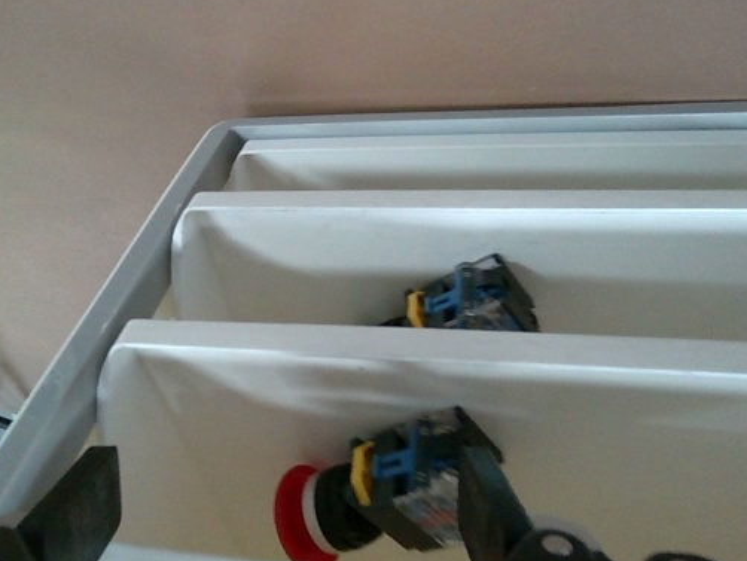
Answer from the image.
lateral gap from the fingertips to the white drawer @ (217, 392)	2.7 centimetres left
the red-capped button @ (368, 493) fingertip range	3.4 centimetres
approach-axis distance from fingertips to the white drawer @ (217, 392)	3.4 centimetres
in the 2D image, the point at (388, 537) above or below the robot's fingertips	below
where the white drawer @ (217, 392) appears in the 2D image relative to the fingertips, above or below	above
